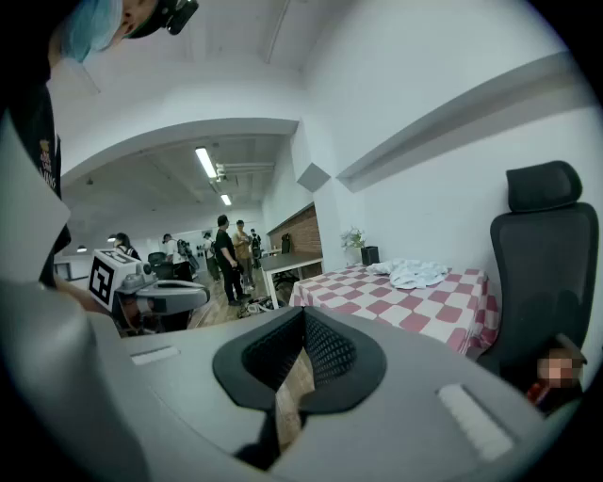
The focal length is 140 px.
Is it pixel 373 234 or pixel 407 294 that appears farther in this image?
pixel 373 234

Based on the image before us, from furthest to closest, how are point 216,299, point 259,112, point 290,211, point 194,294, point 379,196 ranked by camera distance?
1. point 216,299
2. point 290,211
3. point 259,112
4. point 379,196
5. point 194,294

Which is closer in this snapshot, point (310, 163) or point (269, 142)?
point (310, 163)

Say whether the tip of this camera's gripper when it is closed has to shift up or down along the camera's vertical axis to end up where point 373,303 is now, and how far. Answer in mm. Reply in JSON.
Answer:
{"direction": "down", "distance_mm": 185}

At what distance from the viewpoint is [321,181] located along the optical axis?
1241 millimetres

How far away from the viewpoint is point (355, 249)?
1.16 meters

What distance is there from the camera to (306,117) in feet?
3.58

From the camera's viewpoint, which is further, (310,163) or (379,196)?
(310,163)

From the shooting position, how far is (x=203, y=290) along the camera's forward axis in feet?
0.54

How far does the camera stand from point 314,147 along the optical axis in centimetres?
108.8

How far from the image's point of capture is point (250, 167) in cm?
304.0

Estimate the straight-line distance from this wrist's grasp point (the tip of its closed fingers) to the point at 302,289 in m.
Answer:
0.68

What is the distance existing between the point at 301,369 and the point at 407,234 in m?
1.44

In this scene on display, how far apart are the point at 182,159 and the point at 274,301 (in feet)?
12.14

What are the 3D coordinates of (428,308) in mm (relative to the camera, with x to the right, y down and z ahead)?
(383, 218, 325)

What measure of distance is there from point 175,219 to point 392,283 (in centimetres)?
706.8

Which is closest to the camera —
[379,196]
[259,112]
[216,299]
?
[379,196]

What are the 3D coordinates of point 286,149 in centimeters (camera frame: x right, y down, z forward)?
(-28.9, -154.8, 224.8)

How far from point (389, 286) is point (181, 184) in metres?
5.62

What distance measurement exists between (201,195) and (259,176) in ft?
8.47

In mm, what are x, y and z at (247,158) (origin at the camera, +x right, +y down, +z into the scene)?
(-1379, -1943, 3104)

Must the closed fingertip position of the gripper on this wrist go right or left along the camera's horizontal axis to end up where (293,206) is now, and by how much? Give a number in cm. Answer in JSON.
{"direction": "left", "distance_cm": 16.0}

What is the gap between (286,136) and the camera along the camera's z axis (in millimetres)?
2144

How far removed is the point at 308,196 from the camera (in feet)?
5.80

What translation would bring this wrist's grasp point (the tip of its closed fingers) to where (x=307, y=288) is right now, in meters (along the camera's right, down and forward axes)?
(0.030, 0.220, 0.625)

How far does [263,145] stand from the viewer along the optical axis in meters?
2.74

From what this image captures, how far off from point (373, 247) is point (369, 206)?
323mm
